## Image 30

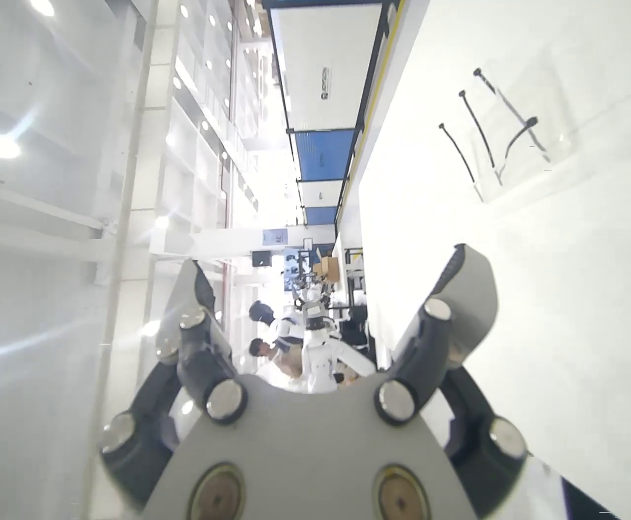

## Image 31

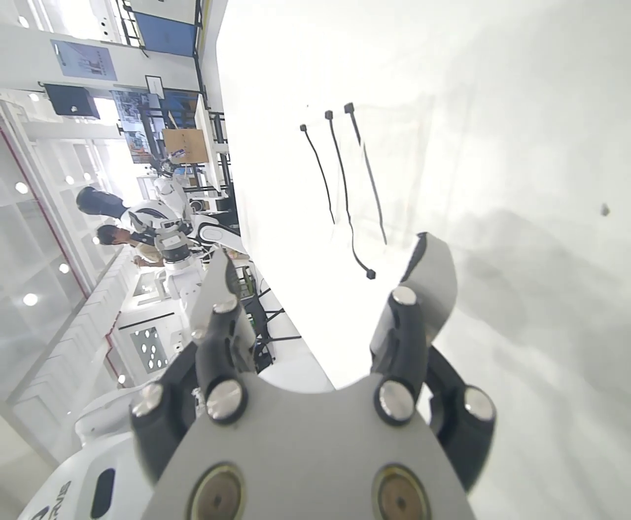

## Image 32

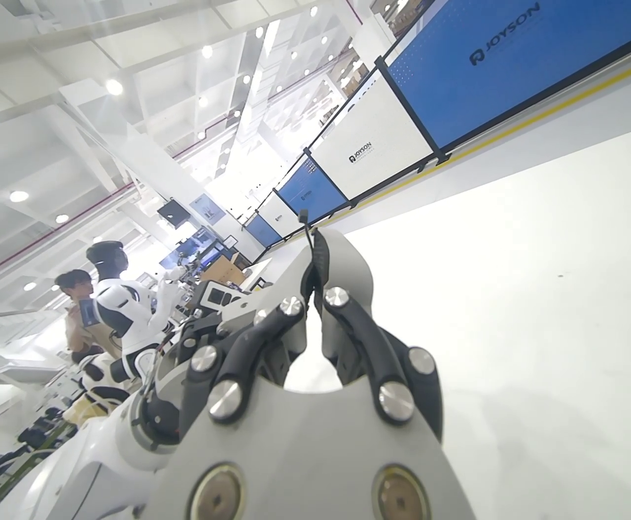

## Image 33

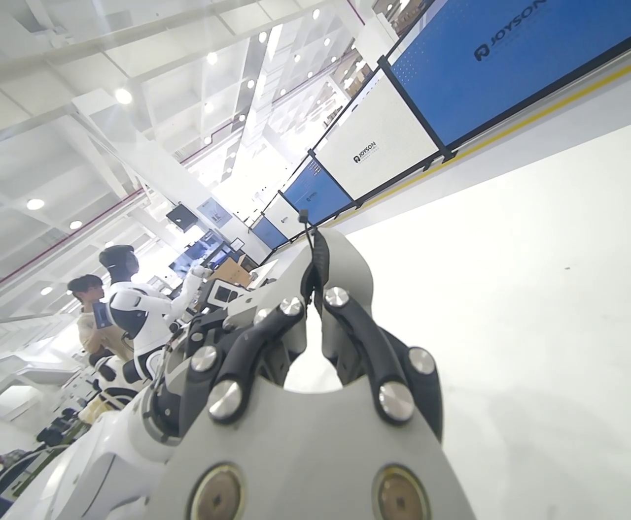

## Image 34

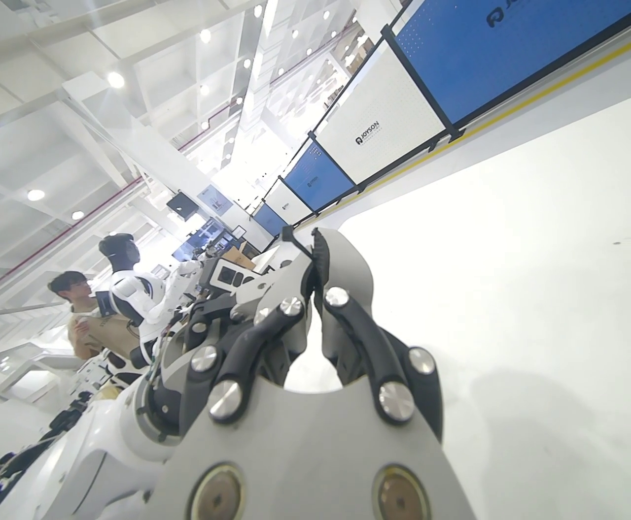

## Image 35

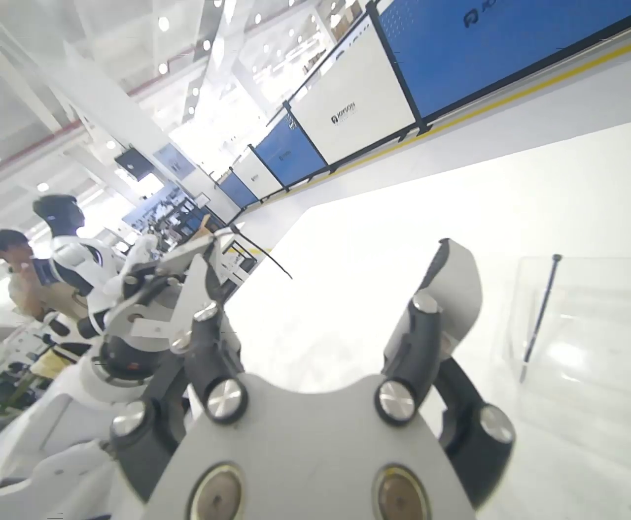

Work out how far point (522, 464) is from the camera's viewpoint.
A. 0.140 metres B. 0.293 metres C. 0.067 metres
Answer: A.
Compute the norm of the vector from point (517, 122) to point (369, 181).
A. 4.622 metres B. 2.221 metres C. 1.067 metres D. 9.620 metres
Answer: C.
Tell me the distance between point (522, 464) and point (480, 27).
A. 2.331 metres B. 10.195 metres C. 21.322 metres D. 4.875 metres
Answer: A.
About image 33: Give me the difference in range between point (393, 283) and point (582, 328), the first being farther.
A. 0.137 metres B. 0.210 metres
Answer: B.
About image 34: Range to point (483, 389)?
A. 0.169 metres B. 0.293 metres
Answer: A.
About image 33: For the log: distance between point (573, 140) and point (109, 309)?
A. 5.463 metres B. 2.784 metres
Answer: B.
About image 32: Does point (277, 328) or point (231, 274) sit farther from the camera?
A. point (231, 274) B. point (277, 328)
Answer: A.
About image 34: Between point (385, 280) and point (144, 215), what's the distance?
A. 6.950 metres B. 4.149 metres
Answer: A.
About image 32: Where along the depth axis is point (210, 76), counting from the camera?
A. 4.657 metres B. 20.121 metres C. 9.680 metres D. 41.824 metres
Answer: A.
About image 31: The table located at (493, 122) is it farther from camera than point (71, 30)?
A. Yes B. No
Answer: B.
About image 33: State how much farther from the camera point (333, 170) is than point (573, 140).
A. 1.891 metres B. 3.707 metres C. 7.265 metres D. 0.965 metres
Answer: A.
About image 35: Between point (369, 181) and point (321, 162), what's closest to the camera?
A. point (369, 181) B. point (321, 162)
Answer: A.
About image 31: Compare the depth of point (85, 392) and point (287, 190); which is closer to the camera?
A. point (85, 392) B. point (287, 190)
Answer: B.
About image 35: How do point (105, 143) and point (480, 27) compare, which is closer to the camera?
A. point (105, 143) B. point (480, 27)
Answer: B.
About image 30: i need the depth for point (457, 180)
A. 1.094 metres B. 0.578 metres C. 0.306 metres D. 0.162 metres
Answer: C.
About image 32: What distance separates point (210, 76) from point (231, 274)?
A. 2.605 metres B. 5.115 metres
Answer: B.
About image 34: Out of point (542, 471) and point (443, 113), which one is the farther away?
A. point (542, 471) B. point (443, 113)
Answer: B.
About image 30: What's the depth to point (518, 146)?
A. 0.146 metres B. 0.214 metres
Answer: B.
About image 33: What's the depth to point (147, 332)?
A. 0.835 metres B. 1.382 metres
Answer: B.
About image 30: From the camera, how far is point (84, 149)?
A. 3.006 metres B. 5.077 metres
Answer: A.
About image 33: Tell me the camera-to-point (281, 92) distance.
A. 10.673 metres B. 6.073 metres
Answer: B.
